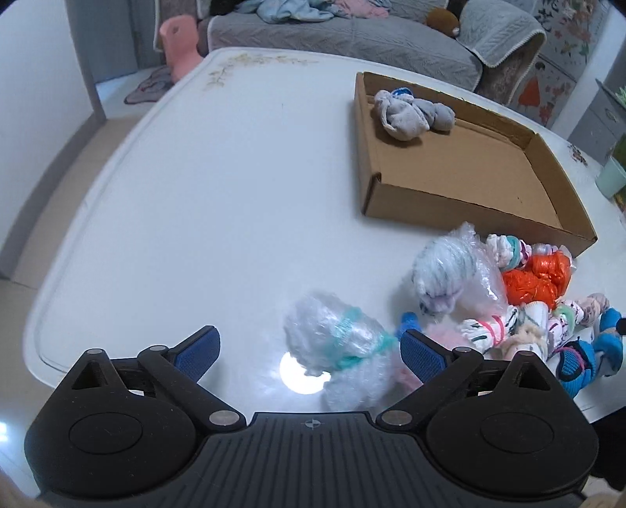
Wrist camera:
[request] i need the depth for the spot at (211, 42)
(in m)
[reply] Somewhere near 0.857 meters.
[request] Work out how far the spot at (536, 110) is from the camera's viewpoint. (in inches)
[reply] Estimated at 42.6 inches.
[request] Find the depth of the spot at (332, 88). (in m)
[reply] It's about 0.386 meters away.
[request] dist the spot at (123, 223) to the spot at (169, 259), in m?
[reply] Estimated: 0.073 meters.
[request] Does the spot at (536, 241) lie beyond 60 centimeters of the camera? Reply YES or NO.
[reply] NO.
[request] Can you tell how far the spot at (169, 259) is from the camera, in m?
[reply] Its depth is about 0.223 meters.
